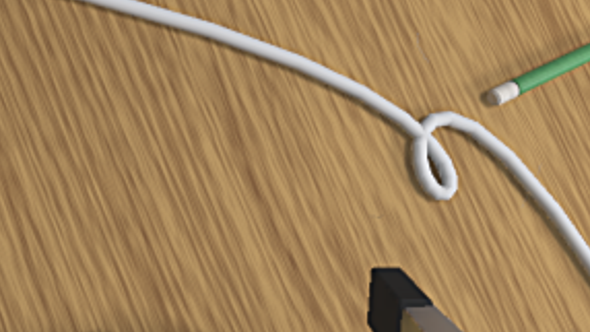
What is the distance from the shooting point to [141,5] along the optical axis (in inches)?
9.88

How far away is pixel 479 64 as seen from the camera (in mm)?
304

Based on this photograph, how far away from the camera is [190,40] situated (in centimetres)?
26.1

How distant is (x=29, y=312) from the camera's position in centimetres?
22.1

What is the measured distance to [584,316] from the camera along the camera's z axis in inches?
11.66

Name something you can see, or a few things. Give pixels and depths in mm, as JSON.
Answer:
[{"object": "pen", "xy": [584, 54], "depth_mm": 314}]

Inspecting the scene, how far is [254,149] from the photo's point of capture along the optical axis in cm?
26.2

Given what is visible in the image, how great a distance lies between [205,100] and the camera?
10.18 inches
